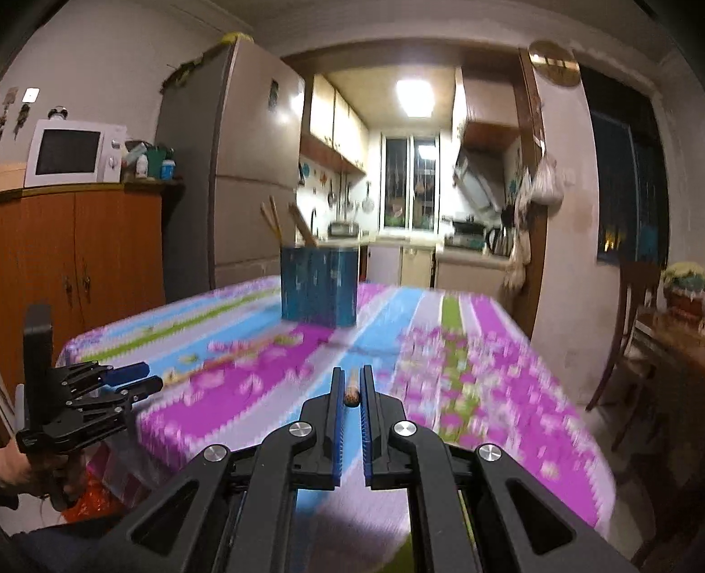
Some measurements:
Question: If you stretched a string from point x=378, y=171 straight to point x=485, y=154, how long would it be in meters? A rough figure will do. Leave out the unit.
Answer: 1.8

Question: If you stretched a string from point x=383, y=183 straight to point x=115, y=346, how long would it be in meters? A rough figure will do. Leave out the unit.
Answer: 3.6

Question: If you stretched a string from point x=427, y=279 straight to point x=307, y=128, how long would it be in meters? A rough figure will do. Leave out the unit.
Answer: 2.0

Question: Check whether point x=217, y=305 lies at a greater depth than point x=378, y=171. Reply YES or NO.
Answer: NO

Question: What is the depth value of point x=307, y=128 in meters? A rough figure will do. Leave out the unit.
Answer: 1.9

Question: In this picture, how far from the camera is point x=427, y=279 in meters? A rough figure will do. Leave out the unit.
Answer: 3.0

